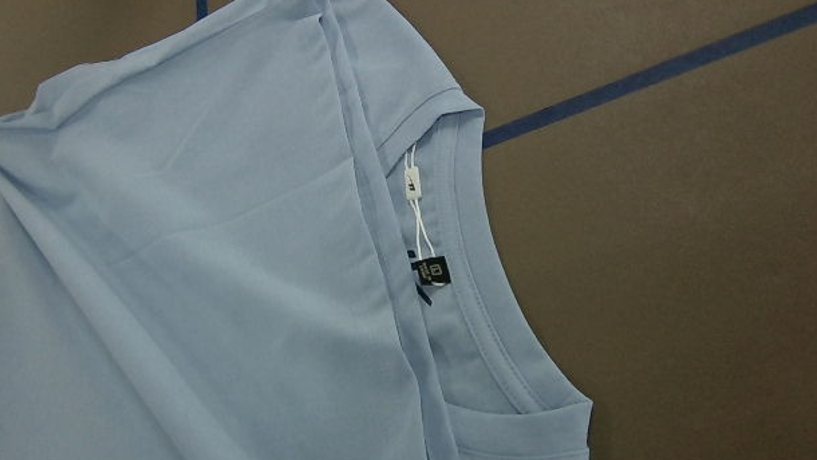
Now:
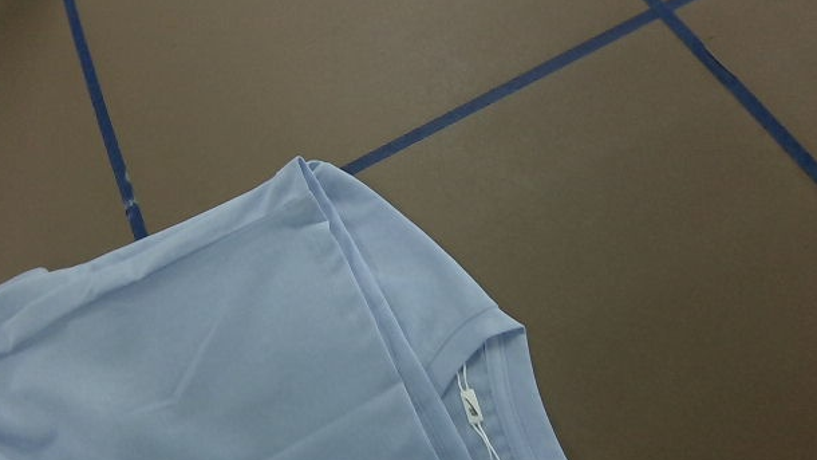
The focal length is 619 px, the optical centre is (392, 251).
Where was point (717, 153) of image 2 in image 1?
out of view
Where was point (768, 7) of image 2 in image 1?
out of view
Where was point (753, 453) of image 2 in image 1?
out of view
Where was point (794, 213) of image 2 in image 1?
out of view
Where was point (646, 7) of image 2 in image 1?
out of view
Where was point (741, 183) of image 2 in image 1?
out of view
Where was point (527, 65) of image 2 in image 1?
[724, 27]
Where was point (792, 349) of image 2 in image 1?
out of view
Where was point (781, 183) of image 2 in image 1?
out of view
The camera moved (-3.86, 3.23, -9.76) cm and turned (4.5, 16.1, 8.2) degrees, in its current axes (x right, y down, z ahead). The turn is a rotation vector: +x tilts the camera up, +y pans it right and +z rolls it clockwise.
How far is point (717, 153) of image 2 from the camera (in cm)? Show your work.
Same point in image 1: out of view, so can't triangulate
Estimated depth ≈ 37.7 cm
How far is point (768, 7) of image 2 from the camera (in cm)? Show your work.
Same point in image 1: out of view, so can't triangulate
Estimated depth ≈ 41.1 cm
